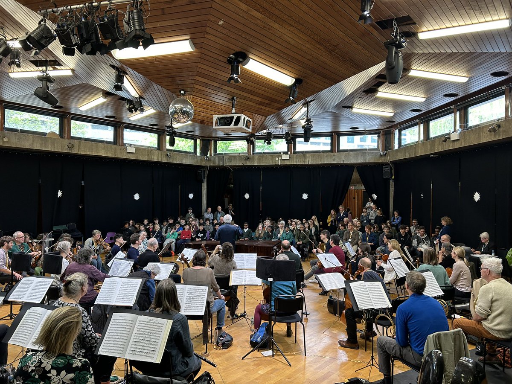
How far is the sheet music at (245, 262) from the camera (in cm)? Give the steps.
Opposite edges: (234, 259), (256, 259)
Real size ≈ 38.9 cm
Size in pixels = 256 - 234 = 22 px
Focal length ≈ 350 px
Distance = focal length · real size / size in pixels = 350 · 38.9 / 22 = 618.9 cm
